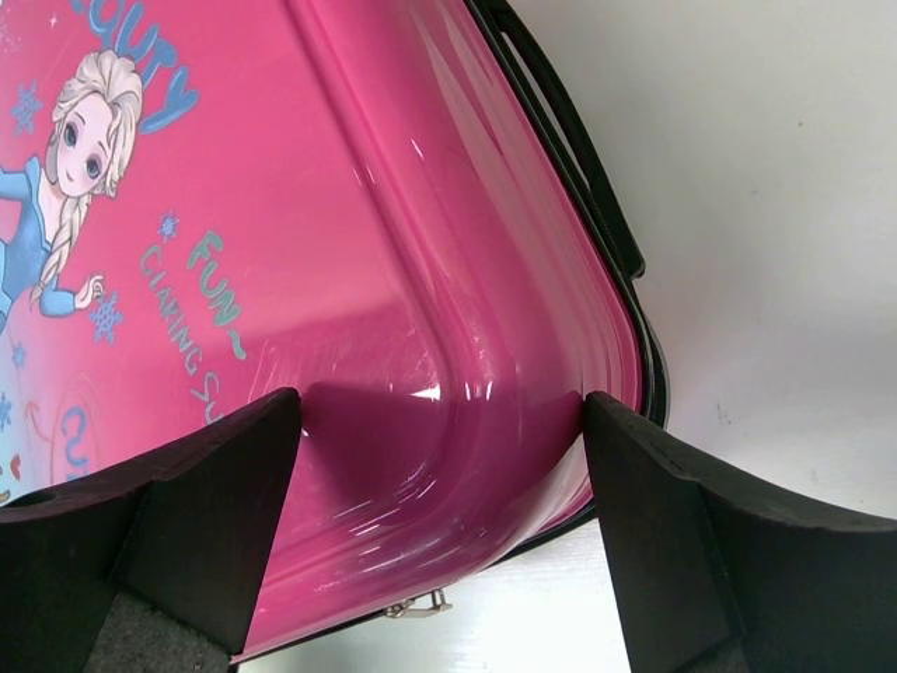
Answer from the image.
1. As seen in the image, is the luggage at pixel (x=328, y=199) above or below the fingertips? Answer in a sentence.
In the image, the luggage at pixel (x=328, y=199) is above the fingertips.
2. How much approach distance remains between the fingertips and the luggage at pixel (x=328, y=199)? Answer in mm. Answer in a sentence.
The axial distance from the jaws to the luggage at pixel (x=328, y=199) is 41 mm.
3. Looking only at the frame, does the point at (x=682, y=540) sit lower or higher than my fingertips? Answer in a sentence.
In the frame, the point at (x=682, y=540) appears lower than the fingertips.
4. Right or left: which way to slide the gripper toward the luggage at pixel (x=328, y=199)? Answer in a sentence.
To bring the tool in line with the luggage at pixel (x=328, y=199), nudge it left.
